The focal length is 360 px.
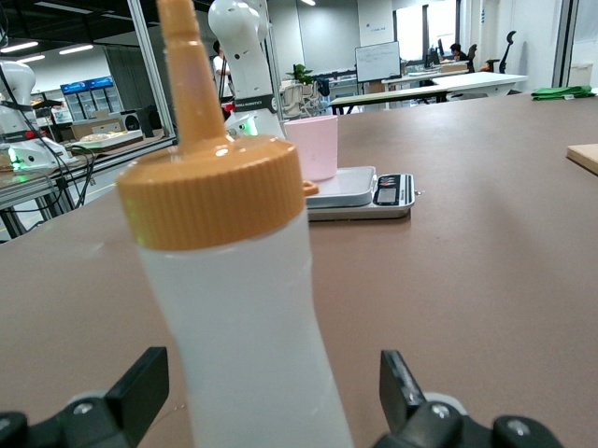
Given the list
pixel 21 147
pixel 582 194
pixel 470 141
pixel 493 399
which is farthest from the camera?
pixel 21 147

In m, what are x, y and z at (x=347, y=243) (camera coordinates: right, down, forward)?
(0.051, 0.020, 0.405)

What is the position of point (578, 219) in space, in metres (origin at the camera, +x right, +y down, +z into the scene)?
(0.294, -0.006, 0.379)

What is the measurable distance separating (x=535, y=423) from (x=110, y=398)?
125mm

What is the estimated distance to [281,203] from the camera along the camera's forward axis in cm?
9.4

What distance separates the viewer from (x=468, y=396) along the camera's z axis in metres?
0.203

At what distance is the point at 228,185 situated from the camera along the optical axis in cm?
8.4

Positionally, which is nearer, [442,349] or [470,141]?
[442,349]

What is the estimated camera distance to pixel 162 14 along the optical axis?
0.300 ft

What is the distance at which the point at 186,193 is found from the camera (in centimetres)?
8.3

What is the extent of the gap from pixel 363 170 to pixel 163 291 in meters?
0.472

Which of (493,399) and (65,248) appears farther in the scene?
(65,248)

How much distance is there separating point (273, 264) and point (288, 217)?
13 mm

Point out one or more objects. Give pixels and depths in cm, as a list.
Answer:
- bottle (234,309): 9.7 cm

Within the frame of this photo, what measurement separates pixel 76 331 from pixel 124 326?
0.150 feet

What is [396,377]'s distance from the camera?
0.123m

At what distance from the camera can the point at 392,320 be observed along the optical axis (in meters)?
0.273

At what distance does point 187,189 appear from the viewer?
0.083m
